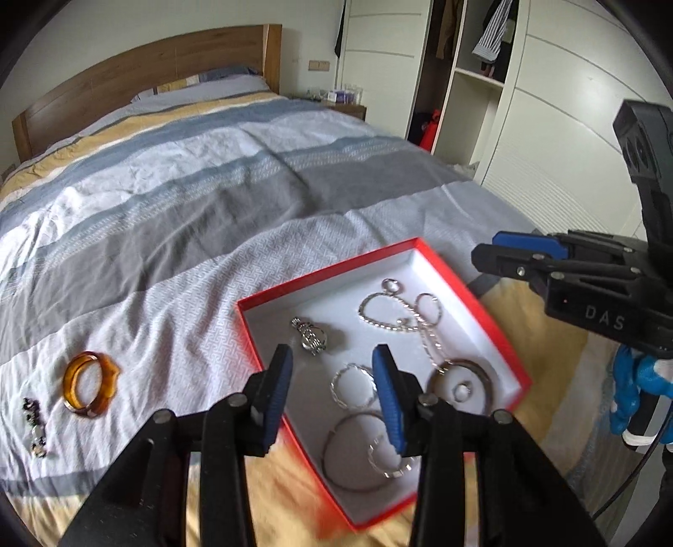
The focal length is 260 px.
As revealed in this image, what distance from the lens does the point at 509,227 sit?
38.3 cm

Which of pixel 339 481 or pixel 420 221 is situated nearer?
pixel 339 481

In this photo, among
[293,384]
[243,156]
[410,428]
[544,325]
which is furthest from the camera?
[243,156]

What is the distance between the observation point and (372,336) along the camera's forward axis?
9.43 inches

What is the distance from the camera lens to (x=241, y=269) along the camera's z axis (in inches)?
10.60

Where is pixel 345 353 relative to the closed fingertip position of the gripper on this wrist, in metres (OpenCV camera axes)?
(0.011, 0.028, 0.097)

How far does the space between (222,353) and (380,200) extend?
0.31 m

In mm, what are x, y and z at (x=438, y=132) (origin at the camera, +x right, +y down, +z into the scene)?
(588, -844, 1176)

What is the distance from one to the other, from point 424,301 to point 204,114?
1.06 meters

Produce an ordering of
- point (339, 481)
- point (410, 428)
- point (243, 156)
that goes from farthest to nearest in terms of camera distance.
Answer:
point (243, 156) > point (339, 481) > point (410, 428)

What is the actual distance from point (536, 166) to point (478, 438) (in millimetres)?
1187

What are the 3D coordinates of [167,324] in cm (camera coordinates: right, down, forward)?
(-16.9, 4.1, 22.2)

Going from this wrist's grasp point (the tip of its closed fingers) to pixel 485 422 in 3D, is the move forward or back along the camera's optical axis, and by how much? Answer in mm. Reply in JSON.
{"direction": "back", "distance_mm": 63}

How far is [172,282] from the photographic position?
25.4 centimetres

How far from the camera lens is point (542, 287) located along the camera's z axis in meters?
0.09

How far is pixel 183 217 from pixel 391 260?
0.974ft

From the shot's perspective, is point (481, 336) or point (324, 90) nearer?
point (481, 336)

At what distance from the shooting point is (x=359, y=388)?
208 mm

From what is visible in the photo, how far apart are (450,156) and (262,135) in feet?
4.16

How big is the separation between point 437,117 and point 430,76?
0.881 feet

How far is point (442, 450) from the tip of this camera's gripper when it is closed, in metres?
0.08

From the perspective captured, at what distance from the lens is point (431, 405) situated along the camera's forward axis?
0.244ft

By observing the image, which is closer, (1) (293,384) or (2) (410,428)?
(2) (410,428)

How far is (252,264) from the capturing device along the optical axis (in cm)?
27.5

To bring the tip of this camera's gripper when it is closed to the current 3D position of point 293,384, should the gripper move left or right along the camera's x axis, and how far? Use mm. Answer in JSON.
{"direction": "left", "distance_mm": 33}

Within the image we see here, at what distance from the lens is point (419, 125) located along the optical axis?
1307mm

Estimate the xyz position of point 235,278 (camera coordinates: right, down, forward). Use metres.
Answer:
(-0.104, -0.006, 0.263)
